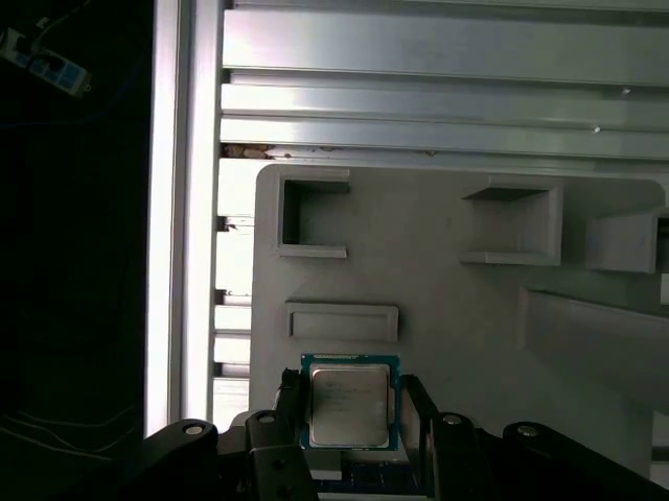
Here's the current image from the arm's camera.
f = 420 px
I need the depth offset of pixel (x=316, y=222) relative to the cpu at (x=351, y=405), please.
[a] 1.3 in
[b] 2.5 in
b
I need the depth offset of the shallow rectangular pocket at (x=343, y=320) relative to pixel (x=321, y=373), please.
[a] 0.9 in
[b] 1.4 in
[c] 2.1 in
c
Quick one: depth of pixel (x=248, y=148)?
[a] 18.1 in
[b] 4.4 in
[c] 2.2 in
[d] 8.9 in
d
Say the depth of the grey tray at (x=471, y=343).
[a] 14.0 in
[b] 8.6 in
b
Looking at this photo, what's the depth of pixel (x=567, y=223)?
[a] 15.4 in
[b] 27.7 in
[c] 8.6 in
c
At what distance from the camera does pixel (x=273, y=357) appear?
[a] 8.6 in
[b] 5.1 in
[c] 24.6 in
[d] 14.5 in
a
